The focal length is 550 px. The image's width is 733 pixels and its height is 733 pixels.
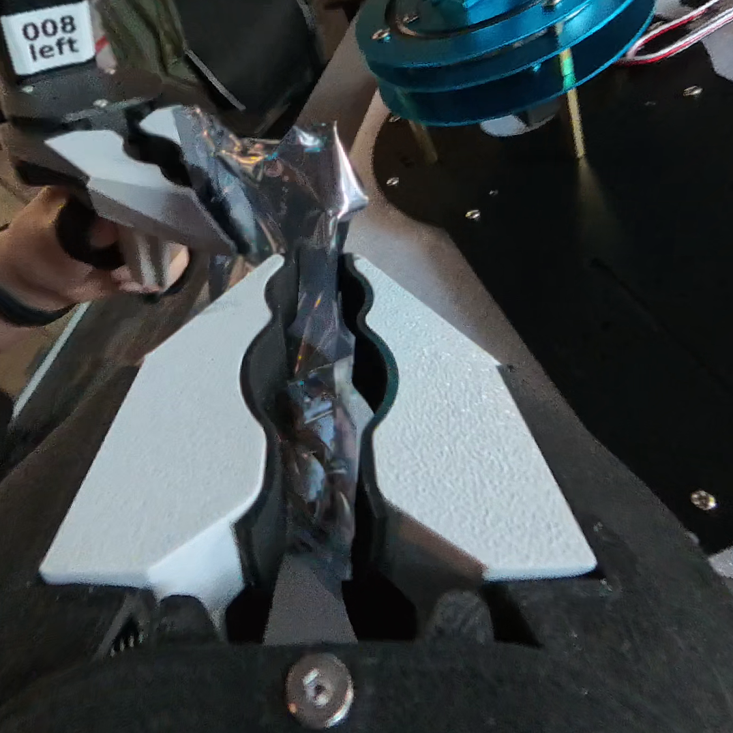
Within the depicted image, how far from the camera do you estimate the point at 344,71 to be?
0.385m

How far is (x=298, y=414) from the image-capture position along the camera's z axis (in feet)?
0.478

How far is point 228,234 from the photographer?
0.598 feet

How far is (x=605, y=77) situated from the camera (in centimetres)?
25.6

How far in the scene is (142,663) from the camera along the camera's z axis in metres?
0.054

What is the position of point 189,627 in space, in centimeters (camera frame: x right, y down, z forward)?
(-1.9, 2.7, 6.0)

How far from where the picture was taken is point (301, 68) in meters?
1.636

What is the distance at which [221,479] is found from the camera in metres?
0.076

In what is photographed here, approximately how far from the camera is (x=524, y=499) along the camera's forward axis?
0.076m

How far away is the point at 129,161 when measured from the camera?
198 millimetres
